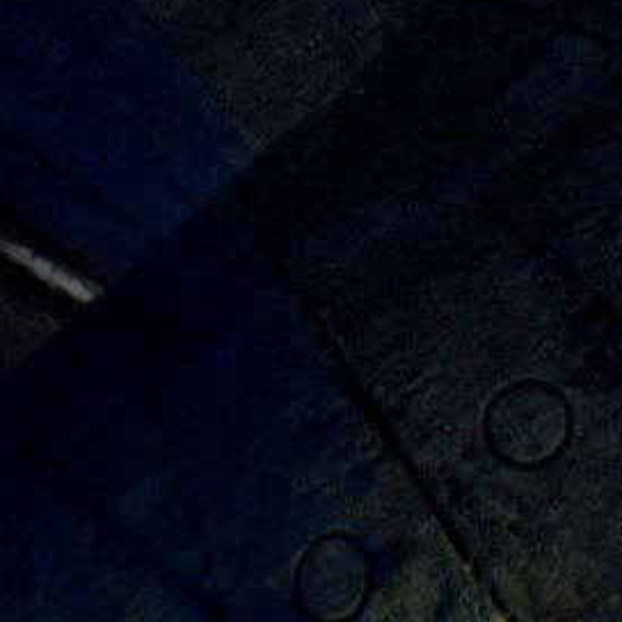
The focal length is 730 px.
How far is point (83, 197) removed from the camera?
4.36m

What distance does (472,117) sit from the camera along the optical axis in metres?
1.28

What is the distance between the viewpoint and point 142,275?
1.76 m

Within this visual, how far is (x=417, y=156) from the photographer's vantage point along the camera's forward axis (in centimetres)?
131

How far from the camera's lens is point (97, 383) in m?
1.51

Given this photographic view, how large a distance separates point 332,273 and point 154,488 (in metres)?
0.46

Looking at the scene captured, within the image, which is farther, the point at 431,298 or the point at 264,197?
the point at 264,197

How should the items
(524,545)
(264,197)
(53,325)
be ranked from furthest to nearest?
(53,325)
(264,197)
(524,545)

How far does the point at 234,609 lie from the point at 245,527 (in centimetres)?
11

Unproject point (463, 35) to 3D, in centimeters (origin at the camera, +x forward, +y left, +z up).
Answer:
(145, -32, 58)

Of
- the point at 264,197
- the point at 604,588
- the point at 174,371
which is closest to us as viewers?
the point at 604,588

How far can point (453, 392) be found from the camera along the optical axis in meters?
1.04

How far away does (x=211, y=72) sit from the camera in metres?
4.16

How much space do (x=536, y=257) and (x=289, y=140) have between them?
0.88 meters

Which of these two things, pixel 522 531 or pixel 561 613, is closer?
pixel 561 613

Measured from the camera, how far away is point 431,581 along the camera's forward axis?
0.94 m

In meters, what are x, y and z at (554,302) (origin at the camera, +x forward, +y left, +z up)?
(1.01, -0.34, 0.02)

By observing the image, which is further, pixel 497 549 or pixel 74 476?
pixel 74 476

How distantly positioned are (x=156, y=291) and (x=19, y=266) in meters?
3.10

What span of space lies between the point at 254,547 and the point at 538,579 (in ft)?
1.32

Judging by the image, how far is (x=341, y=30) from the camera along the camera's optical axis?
4.30 meters

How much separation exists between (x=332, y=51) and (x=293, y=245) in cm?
338

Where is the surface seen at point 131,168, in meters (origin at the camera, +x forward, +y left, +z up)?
(4.37, 1.08, 0.89)
